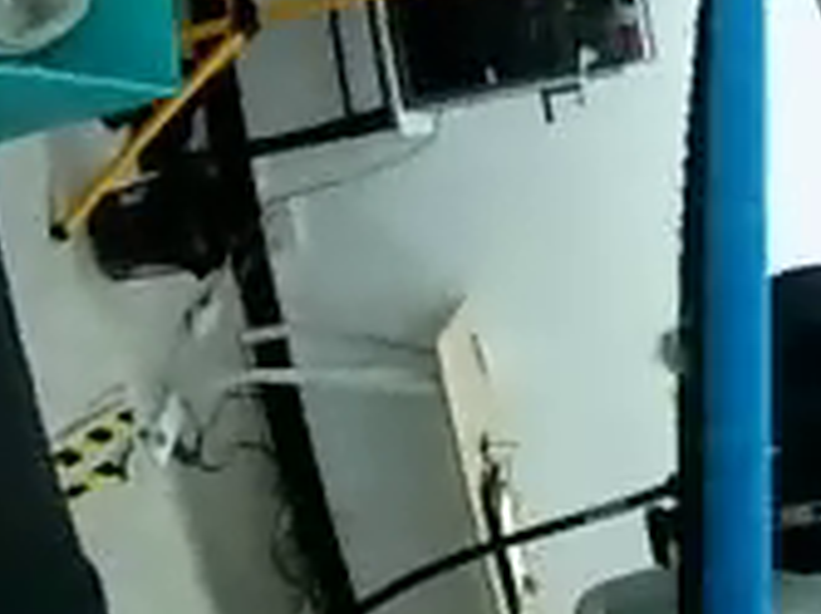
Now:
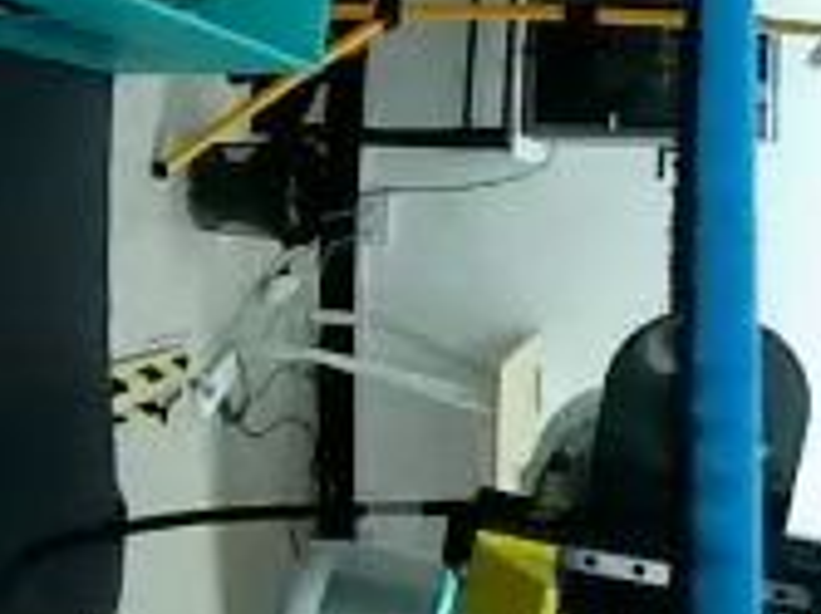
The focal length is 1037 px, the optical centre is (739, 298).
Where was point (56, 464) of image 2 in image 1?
[16, 553]
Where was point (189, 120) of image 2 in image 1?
[76, 176]
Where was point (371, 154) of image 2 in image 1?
[262, 165]
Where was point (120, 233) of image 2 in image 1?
[29, 305]
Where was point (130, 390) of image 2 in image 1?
[82, 457]
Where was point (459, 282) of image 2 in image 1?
[378, 269]
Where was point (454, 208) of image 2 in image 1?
[357, 198]
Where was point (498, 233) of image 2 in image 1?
[405, 212]
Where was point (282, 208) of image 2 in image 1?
[188, 240]
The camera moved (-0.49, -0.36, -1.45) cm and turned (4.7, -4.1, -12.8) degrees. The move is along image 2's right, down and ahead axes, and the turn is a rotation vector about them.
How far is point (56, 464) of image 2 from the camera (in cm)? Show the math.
Same point in image 1: (16, 553)
Lens distortion: too large to triangulate
Depth by eye ≈ 55.7 cm
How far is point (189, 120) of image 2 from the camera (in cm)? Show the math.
Same point in image 1: (76, 176)
Lens distortion: too large to triangulate
Depth by eye ≈ 216.0 cm
